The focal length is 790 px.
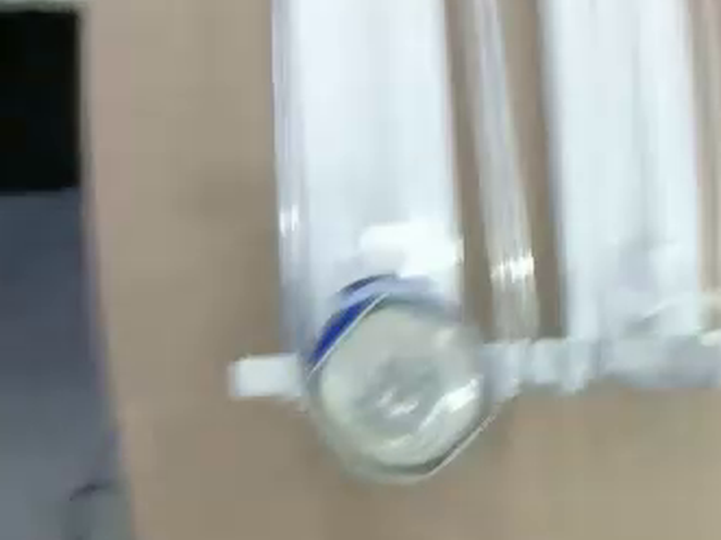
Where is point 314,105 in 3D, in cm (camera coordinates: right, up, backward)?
(-2.0, 7.2, -34.3)

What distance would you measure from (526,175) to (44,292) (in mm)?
1097

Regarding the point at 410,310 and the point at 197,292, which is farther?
the point at 197,292

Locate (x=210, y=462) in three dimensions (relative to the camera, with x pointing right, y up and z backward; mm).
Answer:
(-70, -88, -355)

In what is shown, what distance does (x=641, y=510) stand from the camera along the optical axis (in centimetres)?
35.6

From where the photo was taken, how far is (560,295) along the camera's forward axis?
0.349 meters

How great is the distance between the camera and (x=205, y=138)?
349 mm

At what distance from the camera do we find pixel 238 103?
1.141ft

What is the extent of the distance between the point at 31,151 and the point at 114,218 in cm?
56.8

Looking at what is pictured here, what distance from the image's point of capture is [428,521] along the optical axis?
357 mm

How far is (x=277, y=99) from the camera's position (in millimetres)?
347

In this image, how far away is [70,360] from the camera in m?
1.266

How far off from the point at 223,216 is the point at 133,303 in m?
0.057

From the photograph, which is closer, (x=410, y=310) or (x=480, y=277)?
(x=410, y=310)

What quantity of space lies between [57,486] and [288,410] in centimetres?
108.9

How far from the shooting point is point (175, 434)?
354 mm

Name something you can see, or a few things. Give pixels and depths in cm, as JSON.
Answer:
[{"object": "dispenser rails", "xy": [628, 120], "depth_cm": 34.4}]
